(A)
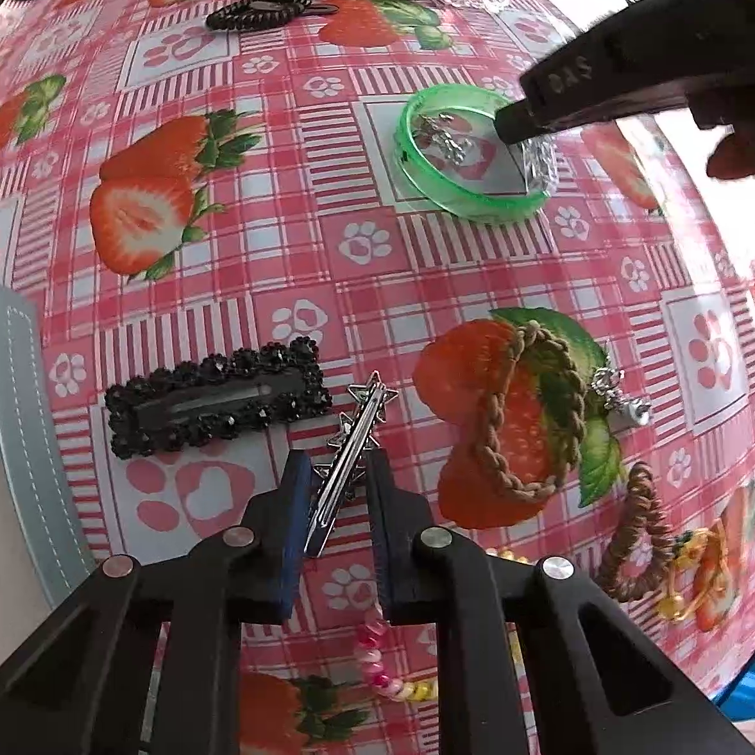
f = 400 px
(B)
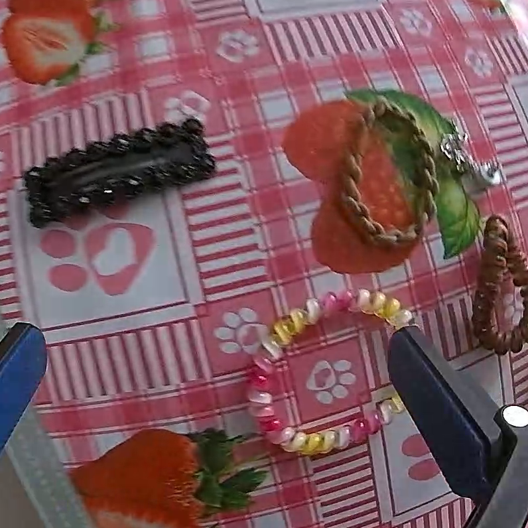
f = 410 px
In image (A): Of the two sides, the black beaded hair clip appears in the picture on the left.
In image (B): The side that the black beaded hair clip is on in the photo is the left.
